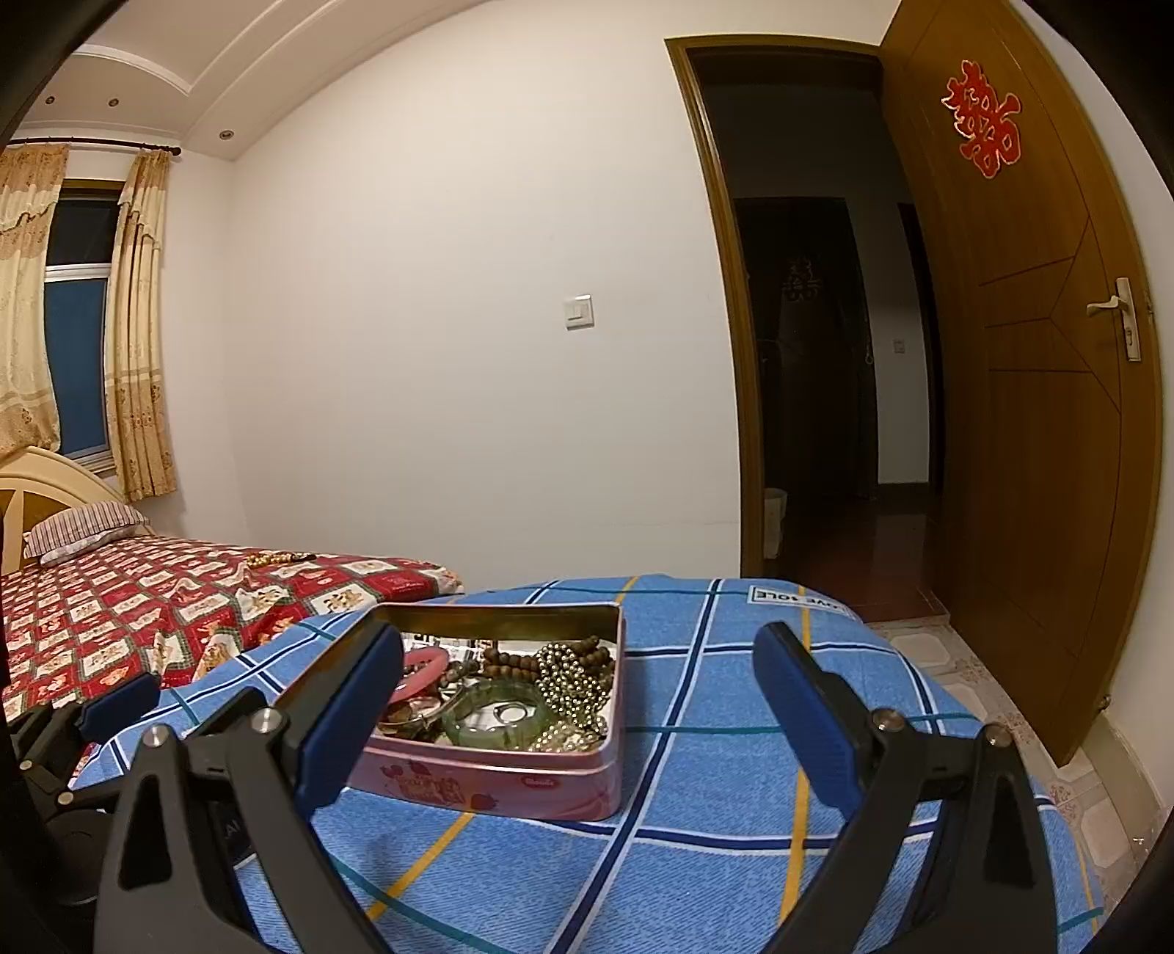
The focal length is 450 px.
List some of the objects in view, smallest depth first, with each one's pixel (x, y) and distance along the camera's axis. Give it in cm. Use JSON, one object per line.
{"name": "pink tin box", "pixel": [586, 786], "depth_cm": 16.9}
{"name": "green jade bangle", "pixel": [518, 735], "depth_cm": 22.6}
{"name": "silver bead necklace", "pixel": [573, 695], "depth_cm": 25.4}
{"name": "brown bead bracelet", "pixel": [498, 664], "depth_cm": 27.3}
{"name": "pink bangle", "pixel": [433, 661], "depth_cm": 27.7}
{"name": "white light switch", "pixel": [578, 310], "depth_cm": 126.5}
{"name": "white trash bin", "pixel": [775, 498], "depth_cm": 192.5}
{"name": "wooden door", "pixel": [808, 301], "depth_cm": 235.7}

